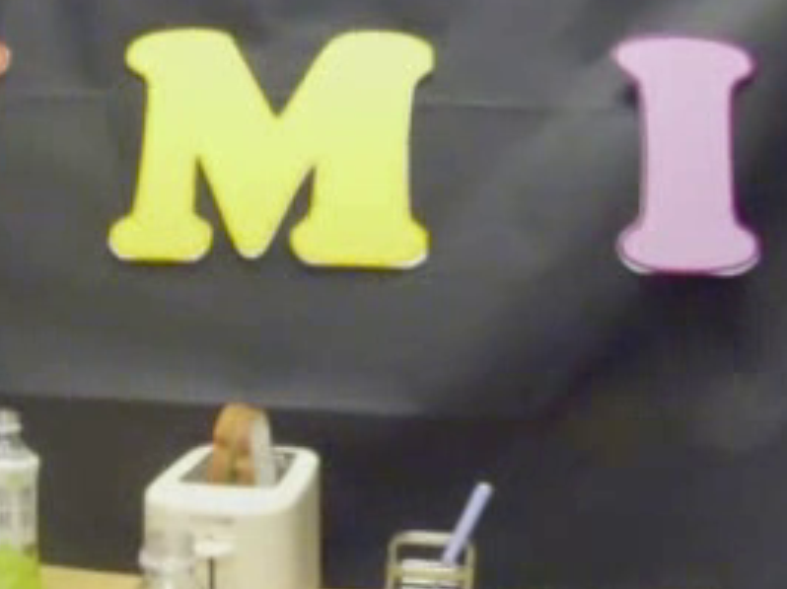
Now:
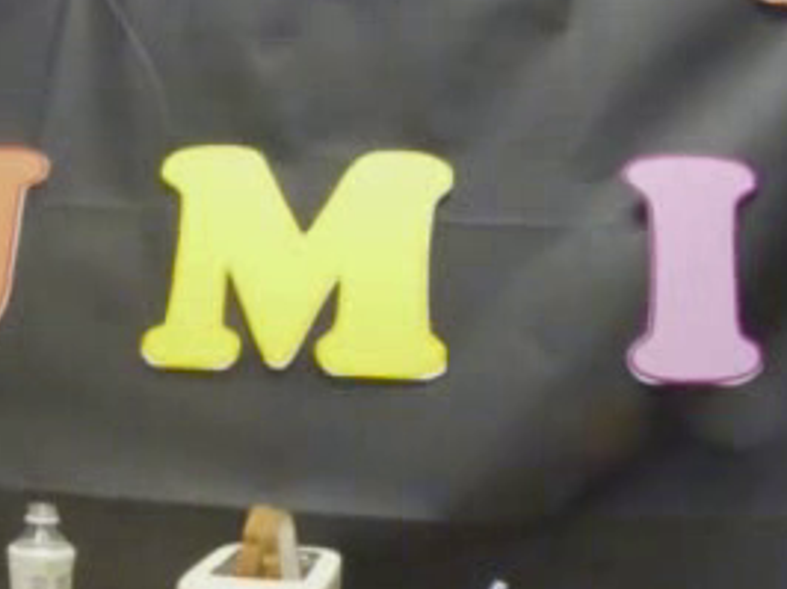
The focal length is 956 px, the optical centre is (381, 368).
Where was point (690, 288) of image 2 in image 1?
[683, 175]
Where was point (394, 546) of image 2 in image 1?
[374, 440]
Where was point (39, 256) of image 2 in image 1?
[1, 149]
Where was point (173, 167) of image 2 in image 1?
[138, 52]
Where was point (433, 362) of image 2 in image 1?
[414, 249]
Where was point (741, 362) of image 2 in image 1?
[736, 252]
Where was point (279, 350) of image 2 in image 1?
[252, 239]
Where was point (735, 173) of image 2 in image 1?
[730, 57]
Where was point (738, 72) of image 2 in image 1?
out of view
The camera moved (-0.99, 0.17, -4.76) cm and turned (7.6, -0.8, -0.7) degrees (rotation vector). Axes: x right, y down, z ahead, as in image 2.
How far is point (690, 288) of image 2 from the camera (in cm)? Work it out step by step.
Same point in image 1: (683, 175)
Lens distortion: too large to triangulate
Depth by eye ≈ 106.5 cm
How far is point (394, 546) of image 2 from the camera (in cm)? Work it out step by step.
Same point in image 1: (374, 440)
Lens distortion: too large to triangulate
Depth by eye ≈ 104.8 cm
